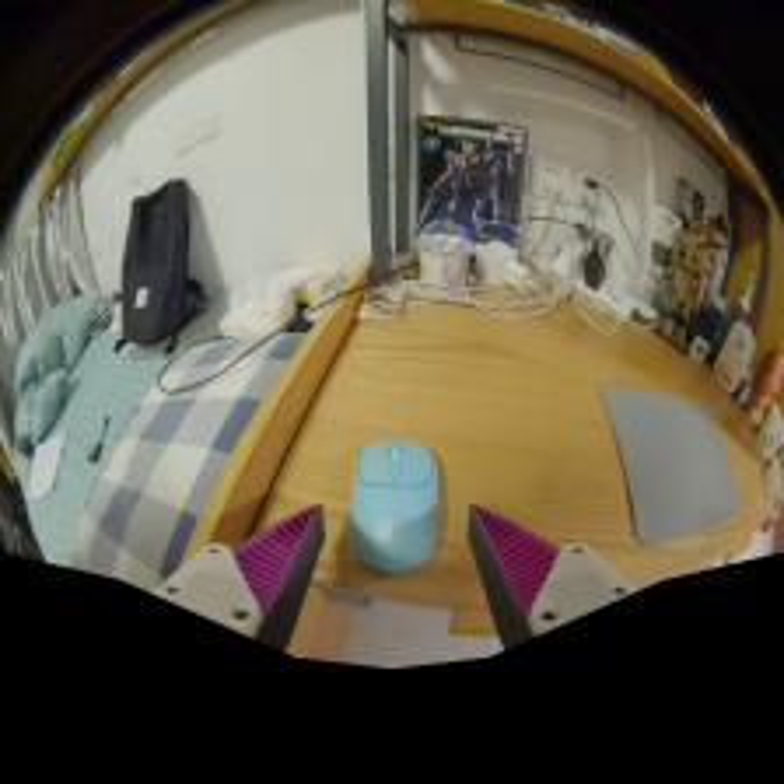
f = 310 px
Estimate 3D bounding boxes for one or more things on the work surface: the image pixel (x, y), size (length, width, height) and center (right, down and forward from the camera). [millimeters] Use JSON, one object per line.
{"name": "light blue computer mouse", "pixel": [397, 509], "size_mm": [103, 63, 33], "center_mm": [2, 84, 217]}

